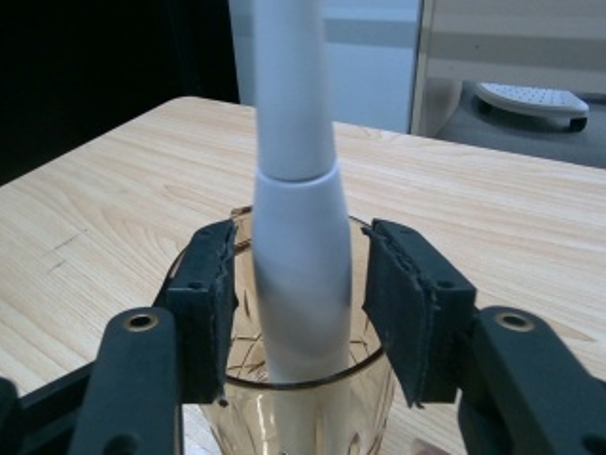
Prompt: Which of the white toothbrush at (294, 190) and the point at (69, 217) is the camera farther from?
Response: The point at (69, 217).

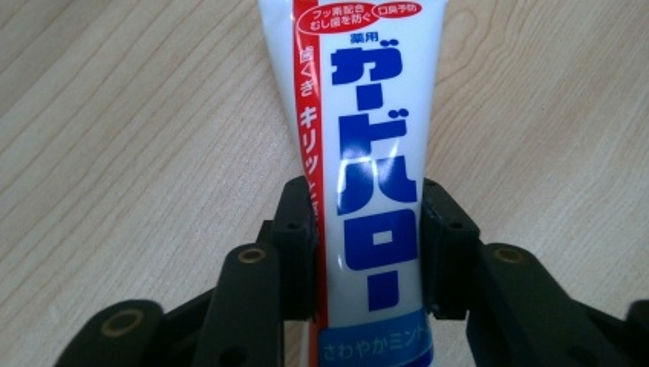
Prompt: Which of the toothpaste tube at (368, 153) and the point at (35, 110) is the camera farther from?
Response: The point at (35, 110).

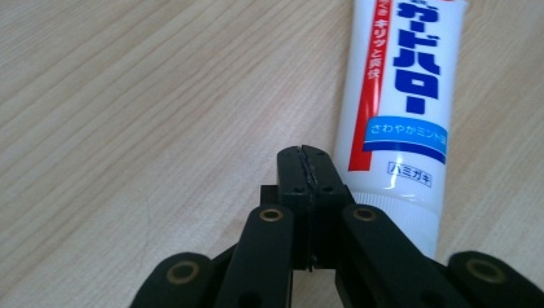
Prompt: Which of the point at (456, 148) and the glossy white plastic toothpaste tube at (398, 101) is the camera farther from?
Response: The point at (456, 148).

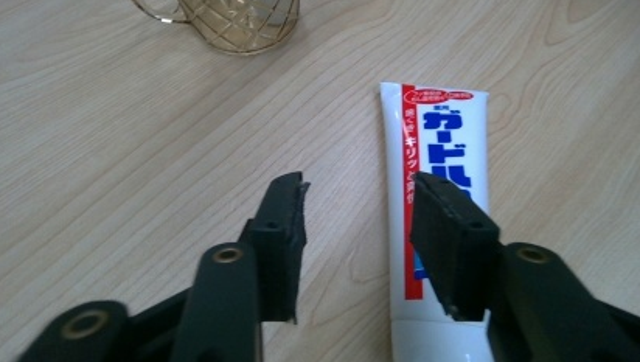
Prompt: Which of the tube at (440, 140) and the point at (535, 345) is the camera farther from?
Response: The tube at (440, 140).

